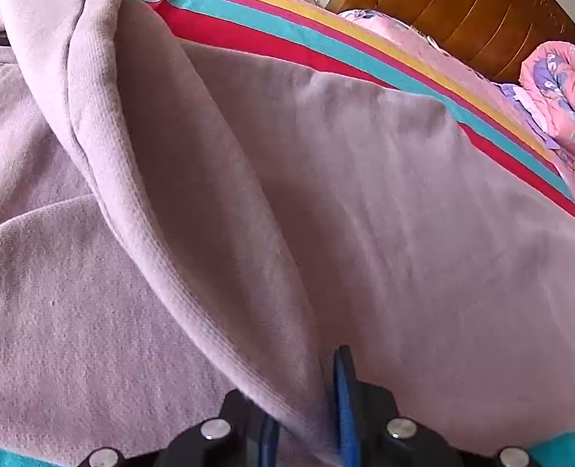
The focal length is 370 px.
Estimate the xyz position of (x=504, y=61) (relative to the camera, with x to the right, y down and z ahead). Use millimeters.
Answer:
(985, -836, 1377)

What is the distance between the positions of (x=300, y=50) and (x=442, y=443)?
31.8 cm

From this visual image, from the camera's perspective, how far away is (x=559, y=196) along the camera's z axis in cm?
45.4

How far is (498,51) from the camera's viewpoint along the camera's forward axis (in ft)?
4.40

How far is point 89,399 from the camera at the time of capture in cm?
9.1

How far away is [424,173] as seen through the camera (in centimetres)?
23.9

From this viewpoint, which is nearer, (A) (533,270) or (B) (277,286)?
(B) (277,286)

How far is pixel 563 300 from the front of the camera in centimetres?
24.5

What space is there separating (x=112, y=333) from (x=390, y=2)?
151.7cm

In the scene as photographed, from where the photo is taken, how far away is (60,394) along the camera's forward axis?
0.09 metres

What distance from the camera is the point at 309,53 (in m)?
0.31

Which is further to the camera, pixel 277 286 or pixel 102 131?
pixel 277 286

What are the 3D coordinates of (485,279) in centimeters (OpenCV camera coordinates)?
(12.5, 2.7, 20.9)

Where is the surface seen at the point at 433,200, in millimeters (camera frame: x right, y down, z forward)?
(95, -23, 227)

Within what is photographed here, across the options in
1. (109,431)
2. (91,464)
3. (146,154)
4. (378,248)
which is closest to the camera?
(91,464)

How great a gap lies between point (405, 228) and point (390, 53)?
33.2 cm

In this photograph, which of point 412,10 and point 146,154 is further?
point 412,10

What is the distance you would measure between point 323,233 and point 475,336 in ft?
0.34

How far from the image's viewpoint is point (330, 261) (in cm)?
16.3

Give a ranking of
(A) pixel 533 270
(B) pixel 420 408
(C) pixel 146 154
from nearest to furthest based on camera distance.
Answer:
1. (C) pixel 146 154
2. (B) pixel 420 408
3. (A) pixel 533 270

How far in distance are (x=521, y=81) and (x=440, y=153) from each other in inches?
63.11

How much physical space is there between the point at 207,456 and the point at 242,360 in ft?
0.09

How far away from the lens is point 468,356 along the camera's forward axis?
0.17 m
